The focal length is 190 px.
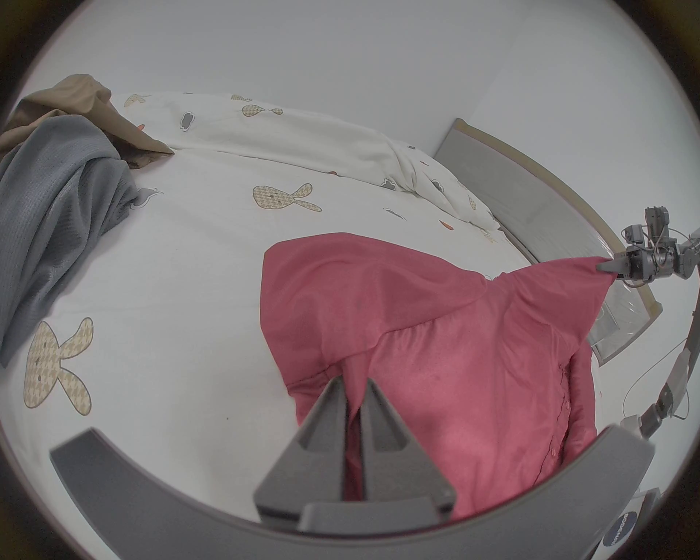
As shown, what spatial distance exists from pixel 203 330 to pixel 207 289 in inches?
1.13

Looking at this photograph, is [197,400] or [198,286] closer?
[197,400]

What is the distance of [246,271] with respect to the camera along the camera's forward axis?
12.3 centimetres

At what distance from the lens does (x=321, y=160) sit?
12.43 inches

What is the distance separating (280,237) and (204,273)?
0.233 feet

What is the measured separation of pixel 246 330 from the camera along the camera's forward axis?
0.321 ft

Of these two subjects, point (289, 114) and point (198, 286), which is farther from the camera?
point (289, 114)

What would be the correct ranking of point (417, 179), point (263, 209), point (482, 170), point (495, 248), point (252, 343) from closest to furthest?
point (252, 343), point (263, 209), point (417, 179), point (495, 248), point (482, 170)

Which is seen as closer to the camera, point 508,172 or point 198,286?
point 198,286

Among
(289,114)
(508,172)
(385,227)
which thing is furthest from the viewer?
(508,172)

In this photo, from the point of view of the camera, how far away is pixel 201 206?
0.482 feet

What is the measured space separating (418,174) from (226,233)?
16.77 inches

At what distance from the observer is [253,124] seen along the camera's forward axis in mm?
258

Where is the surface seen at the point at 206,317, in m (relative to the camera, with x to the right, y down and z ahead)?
(-0.083, 0.021, 0.092)

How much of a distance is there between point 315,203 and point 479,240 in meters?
0.43

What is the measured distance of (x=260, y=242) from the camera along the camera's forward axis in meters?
0.15

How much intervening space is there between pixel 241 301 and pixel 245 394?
0.06 metres

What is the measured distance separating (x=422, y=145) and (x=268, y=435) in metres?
1.32

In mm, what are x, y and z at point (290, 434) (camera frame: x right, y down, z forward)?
(-29, 73, 72)

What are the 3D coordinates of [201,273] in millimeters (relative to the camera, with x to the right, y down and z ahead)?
(-99, -5, 106)

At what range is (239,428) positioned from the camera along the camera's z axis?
65 millimetres

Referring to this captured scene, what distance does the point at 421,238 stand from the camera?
10.66 inches

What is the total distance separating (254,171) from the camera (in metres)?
0.23
